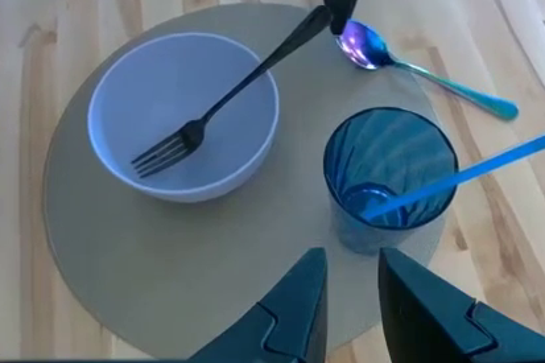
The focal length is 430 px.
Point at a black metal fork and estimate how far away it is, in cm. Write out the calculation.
Position in the image: (174, 148)
Edges: (139, 175), (330, 16)
Size in pixels = sqrt((330 - 139)^2 + (175 - 16)^2) = 249 px
Real size ≈ 20.6 cm
Depth = focal length * real size / size in pixels = 430 * 20.6 / 249 = 35.6 cm
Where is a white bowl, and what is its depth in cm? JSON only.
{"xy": [169, 79], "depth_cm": 37.7}
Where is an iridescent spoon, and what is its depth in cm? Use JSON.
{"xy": [363, 46], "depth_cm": 44.3}
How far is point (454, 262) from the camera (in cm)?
37.3
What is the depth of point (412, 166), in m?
0.33
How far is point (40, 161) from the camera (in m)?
0.40
